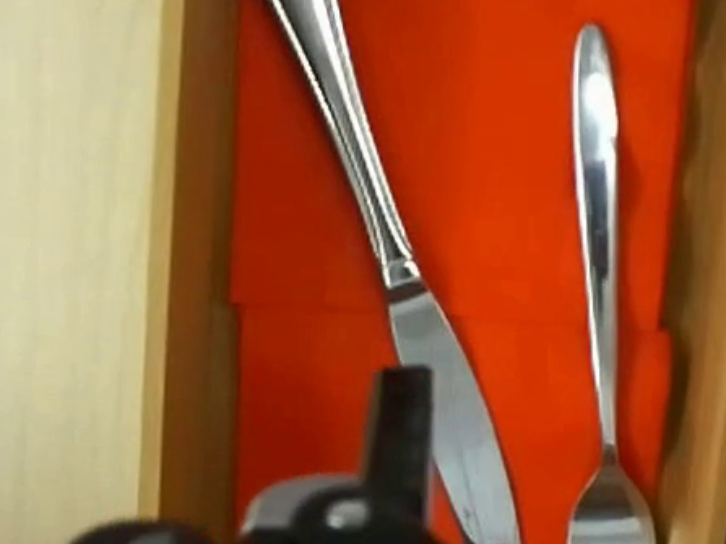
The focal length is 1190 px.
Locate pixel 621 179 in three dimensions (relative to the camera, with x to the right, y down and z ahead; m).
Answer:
(0.076, -0.027, 0.346)

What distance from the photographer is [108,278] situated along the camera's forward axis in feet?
1.243

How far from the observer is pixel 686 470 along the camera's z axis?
0.341 meters

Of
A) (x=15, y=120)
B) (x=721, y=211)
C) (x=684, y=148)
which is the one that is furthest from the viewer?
(x=15, y=120)

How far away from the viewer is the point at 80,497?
1.287 ft

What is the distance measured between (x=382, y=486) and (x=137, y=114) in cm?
26.2

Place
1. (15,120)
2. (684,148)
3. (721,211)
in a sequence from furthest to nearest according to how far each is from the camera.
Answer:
(15,120) → (684,148) → (721,211)

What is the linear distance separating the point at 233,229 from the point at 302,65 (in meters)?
0.052

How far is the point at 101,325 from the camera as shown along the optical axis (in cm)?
38.2

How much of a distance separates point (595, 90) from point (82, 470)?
20.1 centimetres

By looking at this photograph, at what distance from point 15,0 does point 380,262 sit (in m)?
0.133

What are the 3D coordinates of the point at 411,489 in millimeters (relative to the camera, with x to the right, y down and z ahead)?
(5, 23, 127)

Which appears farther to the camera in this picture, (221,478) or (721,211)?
(221,478)

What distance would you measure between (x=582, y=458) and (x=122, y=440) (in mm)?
146

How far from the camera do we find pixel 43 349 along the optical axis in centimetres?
38.6

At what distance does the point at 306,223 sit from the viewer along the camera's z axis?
355 mm

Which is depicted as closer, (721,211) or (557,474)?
(721,211)

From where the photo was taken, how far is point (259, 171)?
355 mm

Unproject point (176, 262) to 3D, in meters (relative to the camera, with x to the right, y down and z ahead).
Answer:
(-0.049, -0.002, 0.323)

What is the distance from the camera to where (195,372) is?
342 millimetres

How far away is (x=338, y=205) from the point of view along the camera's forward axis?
35.3cm

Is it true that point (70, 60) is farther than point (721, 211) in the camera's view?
Yes

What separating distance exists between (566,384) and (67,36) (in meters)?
0.181
